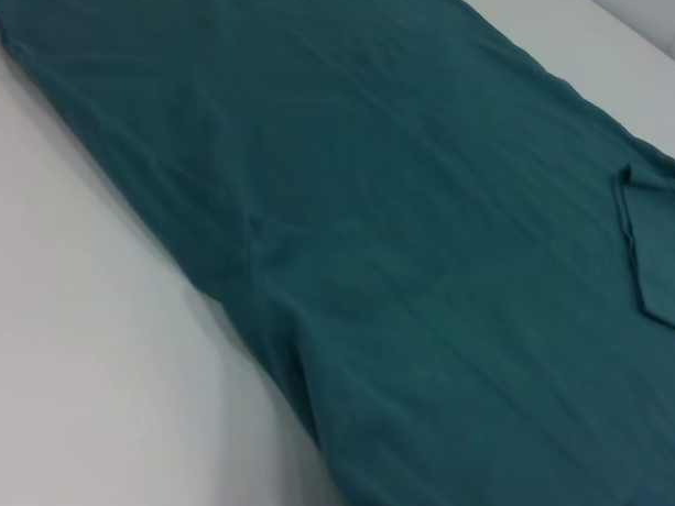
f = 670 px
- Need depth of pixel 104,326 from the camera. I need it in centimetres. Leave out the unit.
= 26.7
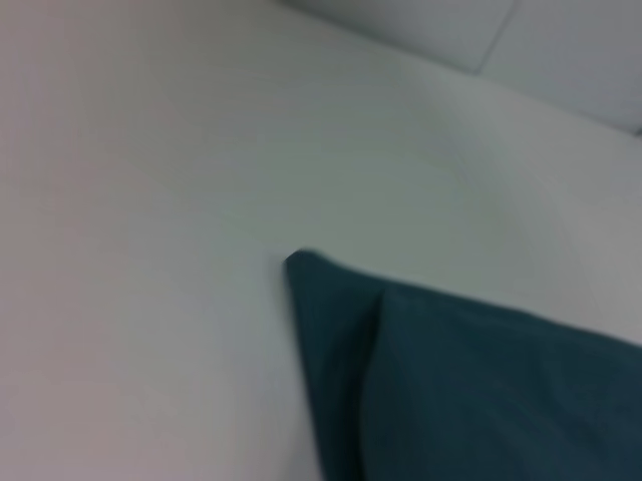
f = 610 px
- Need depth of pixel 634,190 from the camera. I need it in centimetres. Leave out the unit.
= 79.8
